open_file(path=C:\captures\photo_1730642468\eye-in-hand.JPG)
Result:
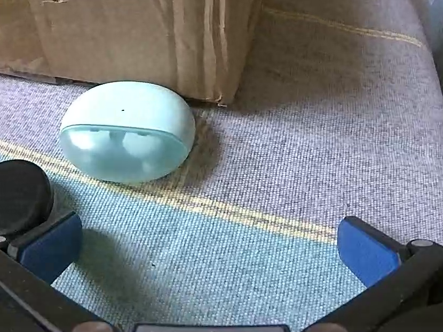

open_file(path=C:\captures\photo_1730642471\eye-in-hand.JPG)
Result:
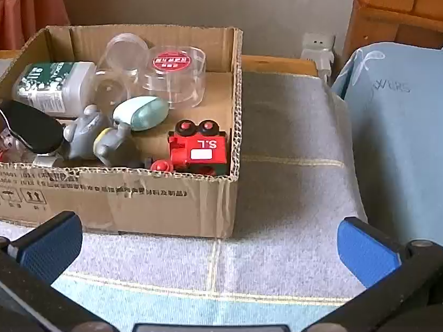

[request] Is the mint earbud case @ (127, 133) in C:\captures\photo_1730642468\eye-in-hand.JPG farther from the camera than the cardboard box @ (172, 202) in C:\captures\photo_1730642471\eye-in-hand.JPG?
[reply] No
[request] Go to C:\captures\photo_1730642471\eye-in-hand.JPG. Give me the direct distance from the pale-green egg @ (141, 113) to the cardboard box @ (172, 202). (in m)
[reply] 0.121
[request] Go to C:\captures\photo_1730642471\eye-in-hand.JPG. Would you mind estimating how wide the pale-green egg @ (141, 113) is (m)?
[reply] 0.036
